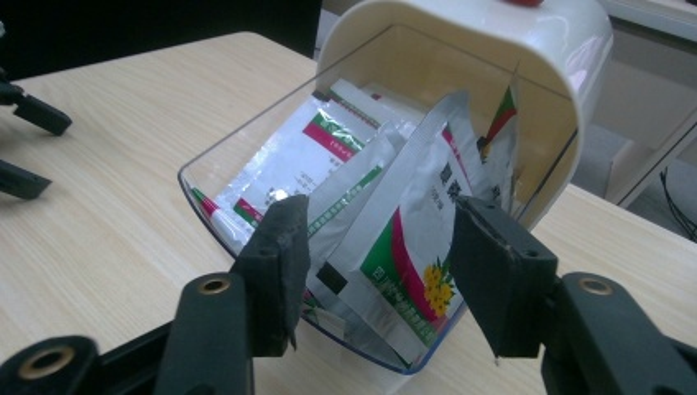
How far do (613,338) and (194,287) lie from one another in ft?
0.228

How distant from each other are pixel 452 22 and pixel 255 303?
130 millimetres

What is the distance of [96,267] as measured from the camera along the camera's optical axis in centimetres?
26.2

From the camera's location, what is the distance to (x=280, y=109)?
17.4cm

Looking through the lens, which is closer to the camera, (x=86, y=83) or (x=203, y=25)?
(x=86, y=83)

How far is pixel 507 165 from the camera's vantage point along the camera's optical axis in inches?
5.87

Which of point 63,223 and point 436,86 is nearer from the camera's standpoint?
point 436,86

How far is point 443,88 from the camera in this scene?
0.216 meters

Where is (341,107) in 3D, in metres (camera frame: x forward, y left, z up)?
(0.179, 0.003, 0.045)

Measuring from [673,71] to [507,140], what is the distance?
137.8 centimetres

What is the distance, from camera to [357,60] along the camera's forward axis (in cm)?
20.5

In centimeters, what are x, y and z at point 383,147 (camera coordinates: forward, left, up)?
(14.6, -1.5, 2.0)

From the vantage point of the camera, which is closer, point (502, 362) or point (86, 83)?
point (502, 362)

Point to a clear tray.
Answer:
(201,183)

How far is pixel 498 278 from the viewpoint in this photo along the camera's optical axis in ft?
0.246

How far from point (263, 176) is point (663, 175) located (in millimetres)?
1959

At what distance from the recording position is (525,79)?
0.183 meters

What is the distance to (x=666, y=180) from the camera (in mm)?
1591
